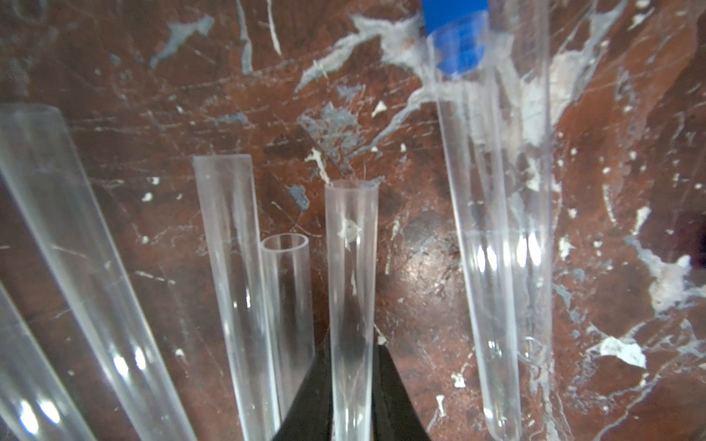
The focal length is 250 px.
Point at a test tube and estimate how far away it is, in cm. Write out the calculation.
Location: (283, 248)
Endpoints: (270, 327), (313, 325)
Apparent size = sqrt((313 - 270)^2 + (327 - 325)^2) = 43 px
Physical size ≈ 1.6 cm
Distance = focal length * physical size / apparent size = 250 * 1.6 / 43 = 9.3 cm
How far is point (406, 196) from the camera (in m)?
0.09
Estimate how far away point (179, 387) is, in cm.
10.2
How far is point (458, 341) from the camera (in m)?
0.10
